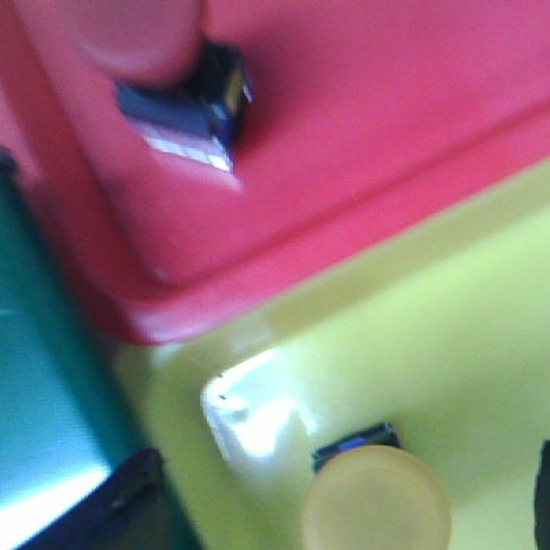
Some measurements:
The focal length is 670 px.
Q: Which direction, left or right, would you tug the red tray seen at (399, 106) to get it nearer the middle of the image?
1) right
2) left
A: 2) left
Q: Which border of the image, left or right, is farther from the yellow button seen at (375, 506)?
1) left
2) right
A: 1) left
Q: To turn away from the yellow button seen at (375, 506), should the wrist camera pan right or left?
1) right
2) left
A: 2) left
